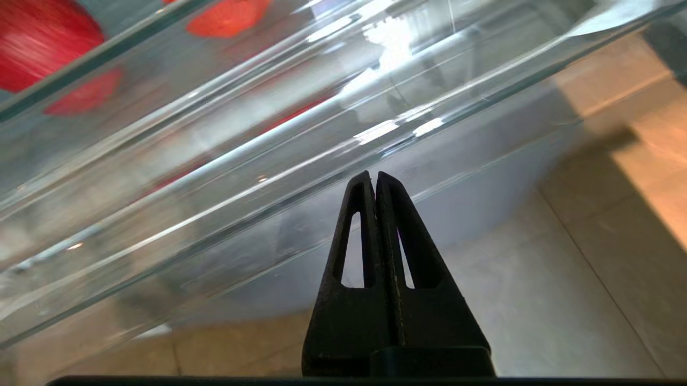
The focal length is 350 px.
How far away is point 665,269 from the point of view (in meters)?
0.81

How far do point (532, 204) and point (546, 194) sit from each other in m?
0.05

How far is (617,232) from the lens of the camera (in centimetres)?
86.2

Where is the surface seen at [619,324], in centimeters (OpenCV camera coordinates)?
(65.3, 31.4, 81.0)

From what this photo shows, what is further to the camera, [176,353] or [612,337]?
[176,353]

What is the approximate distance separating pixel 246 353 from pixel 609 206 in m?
1.09

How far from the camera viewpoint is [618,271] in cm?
83.9

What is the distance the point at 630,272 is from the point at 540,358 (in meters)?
0.30

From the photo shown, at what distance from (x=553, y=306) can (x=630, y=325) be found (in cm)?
16.3

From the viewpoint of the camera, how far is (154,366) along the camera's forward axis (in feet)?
3.65

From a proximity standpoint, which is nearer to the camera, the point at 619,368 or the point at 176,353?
the point at 619,368

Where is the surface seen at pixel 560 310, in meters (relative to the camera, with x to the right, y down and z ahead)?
(0.535, 0.294, 0.849)

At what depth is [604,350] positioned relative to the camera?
2.635 feet

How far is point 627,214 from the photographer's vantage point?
867 mm

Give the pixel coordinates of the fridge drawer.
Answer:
(214, 177)

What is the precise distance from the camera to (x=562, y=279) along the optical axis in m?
0.87

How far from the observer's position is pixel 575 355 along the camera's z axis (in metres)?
0.82
